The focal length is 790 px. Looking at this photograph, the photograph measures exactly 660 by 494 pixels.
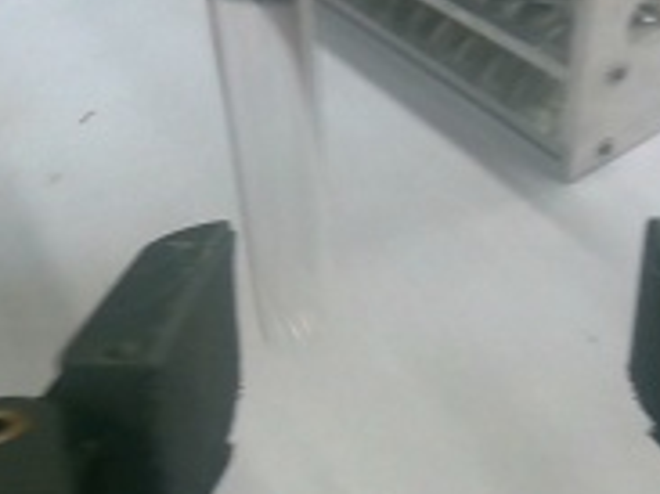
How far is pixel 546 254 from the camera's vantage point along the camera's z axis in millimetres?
255

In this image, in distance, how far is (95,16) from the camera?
41.2cm

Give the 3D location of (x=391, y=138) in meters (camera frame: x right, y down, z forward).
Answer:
(0.025, -0.042, 0.310)

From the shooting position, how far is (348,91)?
33.6 cm

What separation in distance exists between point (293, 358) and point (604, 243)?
0.357 ft

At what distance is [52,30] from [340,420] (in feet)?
0.927

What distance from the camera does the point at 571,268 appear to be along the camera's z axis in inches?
9.77

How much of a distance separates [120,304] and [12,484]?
0.082 feet

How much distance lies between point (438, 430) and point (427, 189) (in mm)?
102

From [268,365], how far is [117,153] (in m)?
0.134

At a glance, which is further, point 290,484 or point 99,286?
point 99,286

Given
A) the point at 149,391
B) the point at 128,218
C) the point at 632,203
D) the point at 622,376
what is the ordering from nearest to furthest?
the point at 149,391, the point at 622,376, the point at 632,203, the point at 128,218

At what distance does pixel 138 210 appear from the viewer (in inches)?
11.70

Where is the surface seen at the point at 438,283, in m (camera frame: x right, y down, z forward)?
(0.035, 0.012, 0.252)

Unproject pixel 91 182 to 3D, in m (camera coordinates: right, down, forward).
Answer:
(-0.092, -0.025, 0.314)

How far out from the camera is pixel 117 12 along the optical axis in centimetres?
41.2

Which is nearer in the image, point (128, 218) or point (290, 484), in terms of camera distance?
point (290, 484)

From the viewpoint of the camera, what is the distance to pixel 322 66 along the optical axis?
0.352 metres

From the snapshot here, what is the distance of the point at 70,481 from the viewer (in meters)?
0.067

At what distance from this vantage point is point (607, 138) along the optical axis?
27.4 cm

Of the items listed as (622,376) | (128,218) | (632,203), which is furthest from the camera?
(128,218)

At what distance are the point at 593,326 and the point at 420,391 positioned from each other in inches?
2.23

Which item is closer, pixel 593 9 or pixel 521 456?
pixel 521 456
